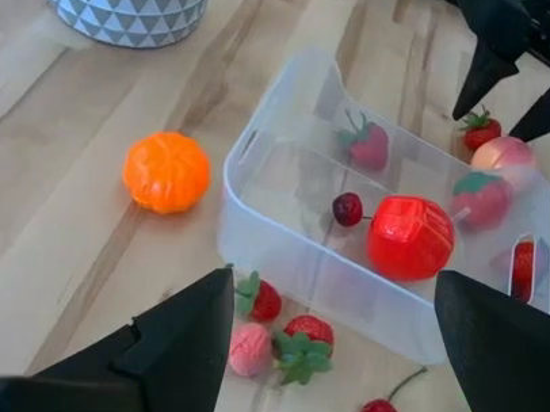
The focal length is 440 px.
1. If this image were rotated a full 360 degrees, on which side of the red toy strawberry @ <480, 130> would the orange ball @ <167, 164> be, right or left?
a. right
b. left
b. left
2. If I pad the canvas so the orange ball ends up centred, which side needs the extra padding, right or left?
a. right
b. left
b. left
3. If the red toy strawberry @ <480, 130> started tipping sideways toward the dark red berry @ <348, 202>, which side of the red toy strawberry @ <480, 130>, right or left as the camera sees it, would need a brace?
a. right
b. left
b. left
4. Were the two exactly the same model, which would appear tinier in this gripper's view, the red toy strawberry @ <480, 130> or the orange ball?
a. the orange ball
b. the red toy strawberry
b. the red toy strawberry
